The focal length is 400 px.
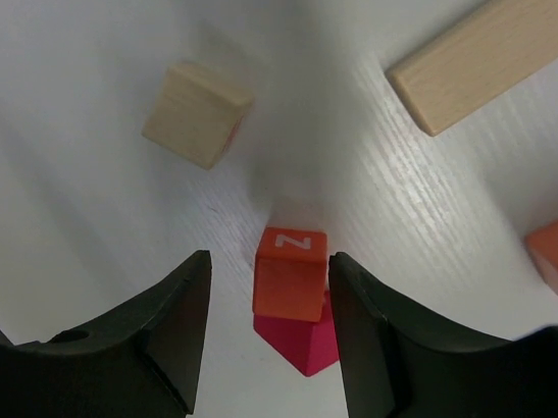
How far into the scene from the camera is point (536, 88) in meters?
0.16

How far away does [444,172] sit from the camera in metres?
0.17

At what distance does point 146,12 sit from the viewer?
163mm

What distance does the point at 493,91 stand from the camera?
0.489 ft

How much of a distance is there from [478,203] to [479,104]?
0.154 ft

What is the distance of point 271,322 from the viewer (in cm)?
19.7

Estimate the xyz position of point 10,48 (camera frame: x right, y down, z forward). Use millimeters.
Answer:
(-119, -71, 173)

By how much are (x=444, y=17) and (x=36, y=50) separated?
0.17 meters

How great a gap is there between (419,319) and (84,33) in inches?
6.76

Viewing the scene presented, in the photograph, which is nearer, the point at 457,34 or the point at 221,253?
the point at 457,34

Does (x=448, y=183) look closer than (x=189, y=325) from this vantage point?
No

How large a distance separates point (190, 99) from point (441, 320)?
4.28 inches

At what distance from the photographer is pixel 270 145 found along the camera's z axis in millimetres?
177

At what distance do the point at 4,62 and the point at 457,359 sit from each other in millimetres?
210

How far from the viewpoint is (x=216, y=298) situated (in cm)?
20.6

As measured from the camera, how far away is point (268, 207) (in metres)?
0.19

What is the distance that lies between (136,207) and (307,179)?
0.08 meters

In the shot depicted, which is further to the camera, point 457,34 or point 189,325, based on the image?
point 457,34

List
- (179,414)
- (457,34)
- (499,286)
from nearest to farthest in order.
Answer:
(179,414)
(457,34)
(499,286)

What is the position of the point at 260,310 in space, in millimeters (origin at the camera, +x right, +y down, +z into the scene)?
(-8, 43, 172)

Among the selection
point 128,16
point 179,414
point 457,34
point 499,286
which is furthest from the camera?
point 499,286

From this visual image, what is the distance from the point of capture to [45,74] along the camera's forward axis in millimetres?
176

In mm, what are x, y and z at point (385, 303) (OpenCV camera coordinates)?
(25, 22, 94)
